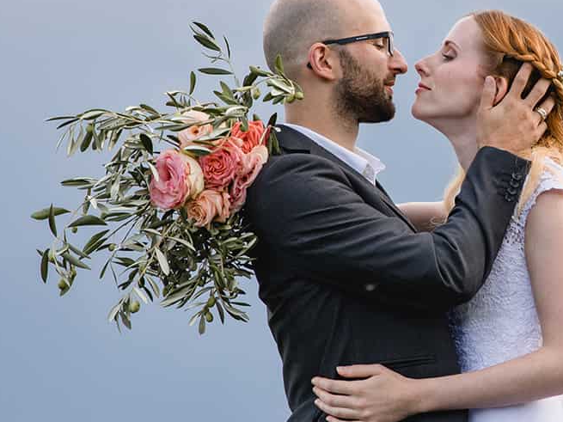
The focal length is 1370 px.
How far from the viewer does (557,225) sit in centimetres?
373

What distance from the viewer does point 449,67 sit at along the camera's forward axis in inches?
161

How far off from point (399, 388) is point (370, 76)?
40.0 inches

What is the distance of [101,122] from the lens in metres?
3.78

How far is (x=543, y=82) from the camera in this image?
4.00 meters

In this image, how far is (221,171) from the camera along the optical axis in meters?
3.63

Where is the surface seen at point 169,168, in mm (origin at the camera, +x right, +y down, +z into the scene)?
(-283, -107, 3560)

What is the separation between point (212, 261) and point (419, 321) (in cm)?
58

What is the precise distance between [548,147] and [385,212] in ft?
1.94

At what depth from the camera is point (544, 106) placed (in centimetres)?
405

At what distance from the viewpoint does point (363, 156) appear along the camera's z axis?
397cm

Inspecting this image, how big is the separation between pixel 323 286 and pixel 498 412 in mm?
580

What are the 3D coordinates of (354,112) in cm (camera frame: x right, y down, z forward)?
(22, -29, 407)

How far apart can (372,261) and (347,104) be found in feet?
2.36

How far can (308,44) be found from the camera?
409 cm

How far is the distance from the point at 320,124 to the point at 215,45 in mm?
410

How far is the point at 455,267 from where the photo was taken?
3.48 metres

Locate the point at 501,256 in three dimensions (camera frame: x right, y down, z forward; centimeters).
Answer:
(62, 13, 381)
